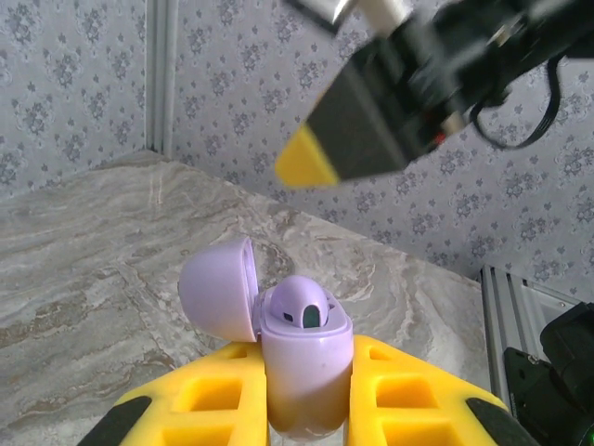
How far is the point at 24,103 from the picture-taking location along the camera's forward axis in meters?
0.52

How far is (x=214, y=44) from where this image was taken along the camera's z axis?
2.257 feet

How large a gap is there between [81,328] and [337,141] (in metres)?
0.36

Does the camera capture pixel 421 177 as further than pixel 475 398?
Yes

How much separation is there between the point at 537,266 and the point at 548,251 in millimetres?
34

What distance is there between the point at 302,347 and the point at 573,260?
734 mm

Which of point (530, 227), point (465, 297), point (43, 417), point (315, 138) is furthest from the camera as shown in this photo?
point (530, 227)

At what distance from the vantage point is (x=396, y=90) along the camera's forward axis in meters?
0.18

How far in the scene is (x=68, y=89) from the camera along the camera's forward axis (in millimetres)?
581

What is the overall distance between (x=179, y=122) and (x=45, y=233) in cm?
39.2

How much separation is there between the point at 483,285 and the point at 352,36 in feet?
1.58

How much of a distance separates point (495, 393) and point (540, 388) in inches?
2.21

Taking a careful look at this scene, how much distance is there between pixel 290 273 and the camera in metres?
0.54

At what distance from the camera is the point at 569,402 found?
1.196 ft

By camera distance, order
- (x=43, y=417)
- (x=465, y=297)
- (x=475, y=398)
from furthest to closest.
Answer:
1. (x=465, y=297)
2. (x=43, y=417)
3. (x=475, y=398)

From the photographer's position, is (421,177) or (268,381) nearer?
(268,381)

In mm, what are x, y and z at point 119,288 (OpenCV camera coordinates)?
(-222, 79, 440)

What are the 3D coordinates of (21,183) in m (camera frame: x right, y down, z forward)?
(-0.437, -0.063, 0.563)

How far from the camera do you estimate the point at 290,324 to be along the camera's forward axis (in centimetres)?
7.6

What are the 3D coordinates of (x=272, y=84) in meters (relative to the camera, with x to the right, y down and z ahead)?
(-0.055, -0.262, 0.683)

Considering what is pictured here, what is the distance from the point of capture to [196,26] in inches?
26.94

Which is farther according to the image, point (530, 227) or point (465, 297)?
point (530, 227)

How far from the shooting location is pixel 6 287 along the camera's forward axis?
15.89 inches
